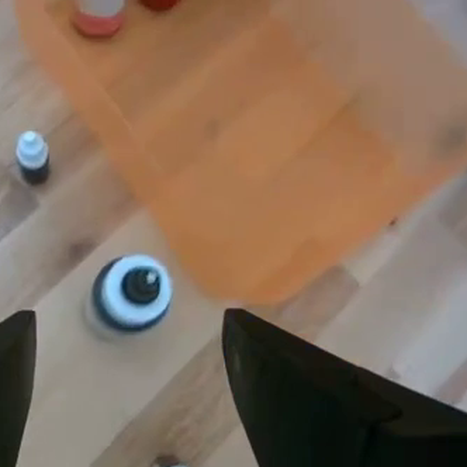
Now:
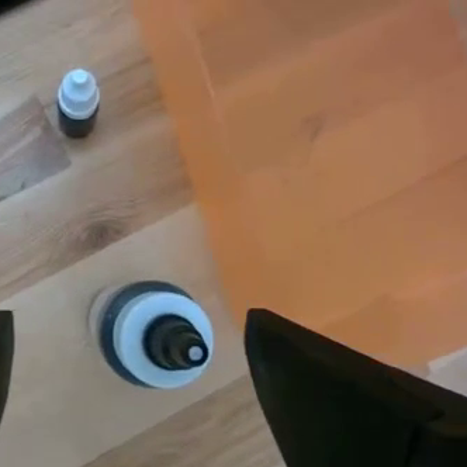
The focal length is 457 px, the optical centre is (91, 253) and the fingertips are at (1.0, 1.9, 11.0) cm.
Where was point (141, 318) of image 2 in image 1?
[118, 277]
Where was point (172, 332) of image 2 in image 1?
[137, 274]
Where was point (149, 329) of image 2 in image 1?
[123, 280]
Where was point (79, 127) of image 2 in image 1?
[39, 174]
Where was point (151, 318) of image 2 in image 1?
[123, 274]
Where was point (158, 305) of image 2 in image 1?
[127, 264]
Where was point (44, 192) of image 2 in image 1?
[25, 230]
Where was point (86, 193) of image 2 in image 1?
[57, 223]
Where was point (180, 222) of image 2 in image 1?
[136, 225]
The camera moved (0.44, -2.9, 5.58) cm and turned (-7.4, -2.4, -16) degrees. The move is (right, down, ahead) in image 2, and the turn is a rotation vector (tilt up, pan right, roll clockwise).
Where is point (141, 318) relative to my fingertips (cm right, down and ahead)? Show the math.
Same point in image 1: (118, 277)
Lens distortion: small
Corrected for the turn = (118, 277) rotated by (7.4, 2.4, 16) degrees = (138, 228)
Parallax in y = 228 - 318 = -90 px
Pixels from centre = 228 - 253 = -25 px
Depth = (focal length * move down - pixels from centre * move ahead) / parallax = (457 * (-2.9) - (-25) * 5.58) / (-90) = (-1325.3 - (-139.5)) / (-90) = -1185.8 / (-90) = 13.2 cm
Right of the camera = (x - centre x) * depth / focal length = (141 - 91) * 13.2 / 457 = 1.4 cm
Down from the camera = (y - centre y) * depth / focal length = (318 - 253) * 13.2 / 457 = 1.9 cm
Offset = (right, down, depth) - fingertips = (1.4, 1.9, 13.2) - (1.0, 1.9, 11.0) = (0.4, 0.0, 2.2) cm
Between the fingers? no
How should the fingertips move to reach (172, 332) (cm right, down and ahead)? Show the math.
Same point in image 1: (137, 274)
Lens distortion: small
Corrected for the turn = (137, 274) rotated by (7.4, 2.4, 16) degrees = (157, 230)
Parallax in y = 230 - 332 = -102 px
Pixels from centre = 230 - 253 = -23 px
Depth = (focal length * move down - pixels from centre * move ahead) / parallax = (457 * (-2.9) - (-23) * 5.58) / (-102) = (-1325.3 - (-128.34)) / (-102) = -1196.96 / (-102) = 11.7 cm
Right of the camera = (x - centre x) * depth / focal length = (172 - 91) * 11.7 / 457 = 2.1 cm
Down from the camera = (y - centre y) * depth / focal length = (332 - 253) * 11.7 / 457 = 2.0 cm
Offset = (right, down, depth) - fingertips = (2.1, 2.0, 11.7) - (1.0, 1.9, 11.0) = (1.1, 0.1, 0.7) cm
Between the fingers? maybe
